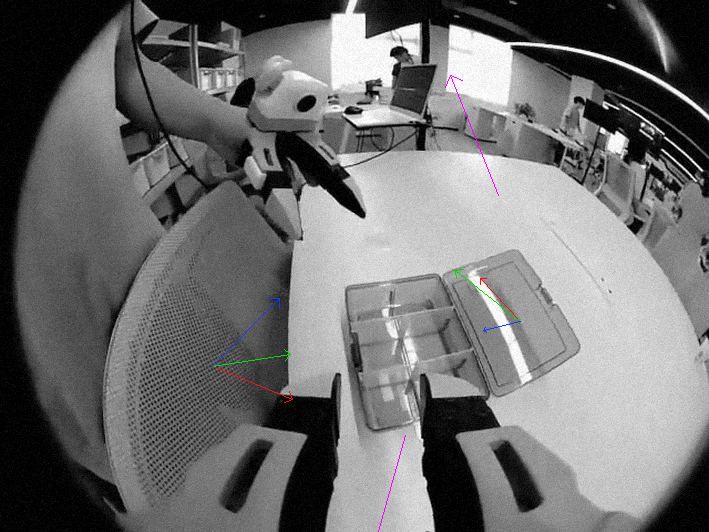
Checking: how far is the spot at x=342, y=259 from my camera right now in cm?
~37.0 cm.
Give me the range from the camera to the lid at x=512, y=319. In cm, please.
~23.1 cm.
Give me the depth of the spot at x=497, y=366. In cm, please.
~20.1 cm.
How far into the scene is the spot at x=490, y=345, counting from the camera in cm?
~21.9 cm.
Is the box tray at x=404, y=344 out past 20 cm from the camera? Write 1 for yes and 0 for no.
1
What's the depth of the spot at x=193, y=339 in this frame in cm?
~18.1 cm.
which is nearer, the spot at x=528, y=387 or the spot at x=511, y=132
The spot at x=528, y=387.
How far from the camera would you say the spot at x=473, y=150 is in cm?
~307.1 cm.
